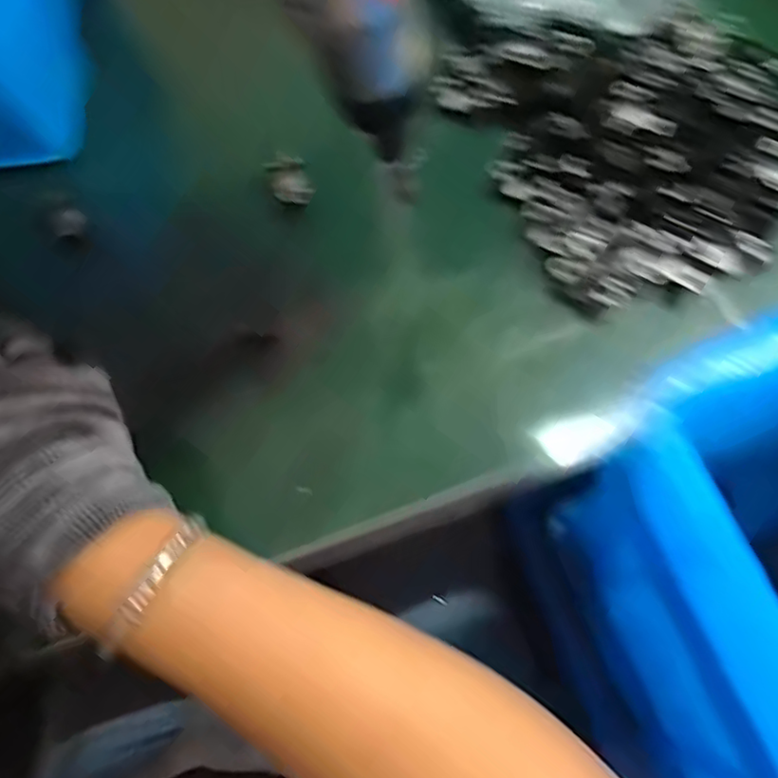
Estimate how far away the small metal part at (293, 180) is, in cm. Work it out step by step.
Edges: (268, 183), (312, 183)
Real span ≈ 3.2 cm
Apparent span = 312 − 268 = 44 px
Focal length ≈ 610 px
Depth = focal length × real span / apparent span = 610 × 3.2 / 44 = 44.4 cm
